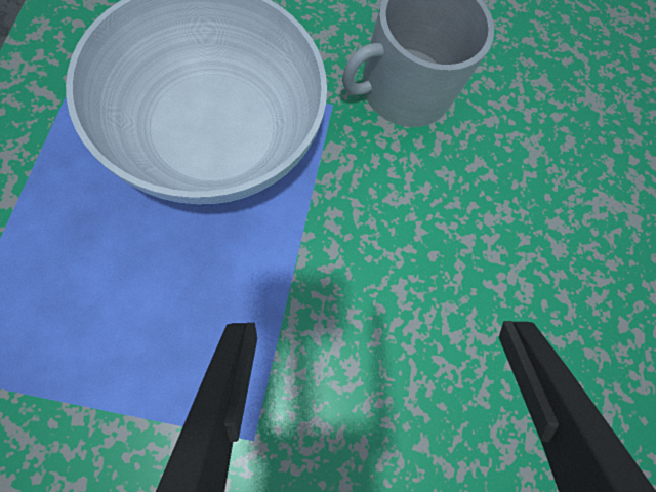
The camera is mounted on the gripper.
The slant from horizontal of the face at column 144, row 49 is 56°.
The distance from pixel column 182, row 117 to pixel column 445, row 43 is 0.255 meters.
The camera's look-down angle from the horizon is 72°.
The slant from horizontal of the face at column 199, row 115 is 0°.
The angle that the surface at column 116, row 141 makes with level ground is 54°.
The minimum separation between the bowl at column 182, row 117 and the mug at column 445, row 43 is 0.021 meters.
